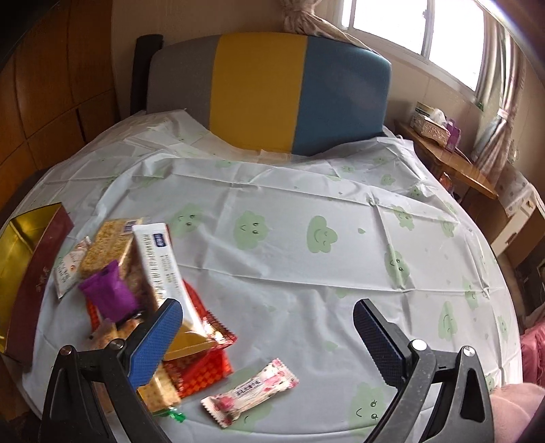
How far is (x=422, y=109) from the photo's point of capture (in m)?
0.717

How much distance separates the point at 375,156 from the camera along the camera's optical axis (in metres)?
0.652

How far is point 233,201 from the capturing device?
0.318 metres

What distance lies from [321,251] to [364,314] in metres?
0.184

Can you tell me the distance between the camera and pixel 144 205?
0.969ft

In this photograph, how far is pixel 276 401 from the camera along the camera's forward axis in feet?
0.488

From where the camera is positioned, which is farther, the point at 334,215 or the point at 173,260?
the point at 334,215

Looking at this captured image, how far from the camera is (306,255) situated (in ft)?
0.872

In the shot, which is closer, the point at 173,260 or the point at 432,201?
the point at 173,260

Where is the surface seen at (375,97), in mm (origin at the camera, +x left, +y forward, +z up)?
(-446, 636, 582)

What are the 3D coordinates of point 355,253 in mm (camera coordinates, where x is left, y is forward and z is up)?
(-121, 273, -22)

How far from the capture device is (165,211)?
29.2 cm

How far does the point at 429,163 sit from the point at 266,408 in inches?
36.16

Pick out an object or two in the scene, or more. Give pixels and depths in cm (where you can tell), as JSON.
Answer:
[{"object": "small pink snack bar", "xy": [250, 392], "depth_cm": 14.4}, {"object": "gold tin box", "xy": [37, 259]}, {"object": "table", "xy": [307, 273], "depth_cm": 24.8}]

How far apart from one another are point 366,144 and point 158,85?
0.986 metres

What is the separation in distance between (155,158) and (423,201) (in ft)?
2.154

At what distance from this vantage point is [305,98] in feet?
2.280

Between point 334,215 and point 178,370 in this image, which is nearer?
point 178,370
